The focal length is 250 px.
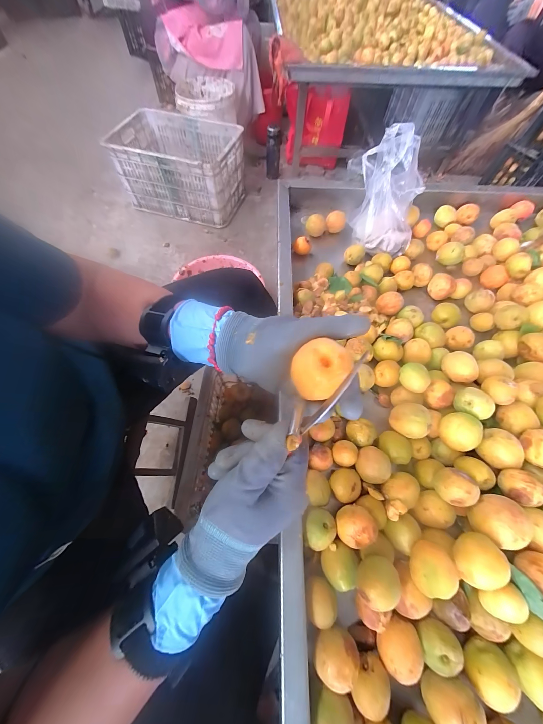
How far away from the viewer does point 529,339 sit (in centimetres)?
40.4

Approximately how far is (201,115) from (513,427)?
1.647m

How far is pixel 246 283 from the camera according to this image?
18.46 inches

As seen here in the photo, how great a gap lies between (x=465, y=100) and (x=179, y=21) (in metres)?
1.409

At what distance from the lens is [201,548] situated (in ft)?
0.614

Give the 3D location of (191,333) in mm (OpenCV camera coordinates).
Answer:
(-81, -29, 251)

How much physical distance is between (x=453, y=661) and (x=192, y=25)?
86.47 inches

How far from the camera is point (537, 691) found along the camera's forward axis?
25.3 centimetres

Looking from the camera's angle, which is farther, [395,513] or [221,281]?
[221,281]

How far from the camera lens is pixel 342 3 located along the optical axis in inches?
54.86

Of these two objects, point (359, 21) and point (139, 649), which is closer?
point (139, 649)

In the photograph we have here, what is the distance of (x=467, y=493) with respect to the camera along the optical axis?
0.288 metres

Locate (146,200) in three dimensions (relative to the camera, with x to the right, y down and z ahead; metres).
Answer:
(-0.615, -0.794, 1.214)

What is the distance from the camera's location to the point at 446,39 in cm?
109.1

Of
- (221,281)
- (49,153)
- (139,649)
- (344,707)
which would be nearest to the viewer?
(139,649)

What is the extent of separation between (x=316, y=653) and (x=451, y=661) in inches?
5.45

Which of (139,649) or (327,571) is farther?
(327,571)

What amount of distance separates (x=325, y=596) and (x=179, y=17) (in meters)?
2.175

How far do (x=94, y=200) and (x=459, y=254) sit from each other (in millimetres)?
1725

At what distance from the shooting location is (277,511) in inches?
7.26

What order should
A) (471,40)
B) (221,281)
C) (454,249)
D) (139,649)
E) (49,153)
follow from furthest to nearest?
(49,153), (471,40), (454,249), (221,281), (139,649)

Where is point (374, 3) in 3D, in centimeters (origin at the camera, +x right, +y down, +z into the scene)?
(51.5, -179.1, 123.5)

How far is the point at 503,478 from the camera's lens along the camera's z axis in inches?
12.19
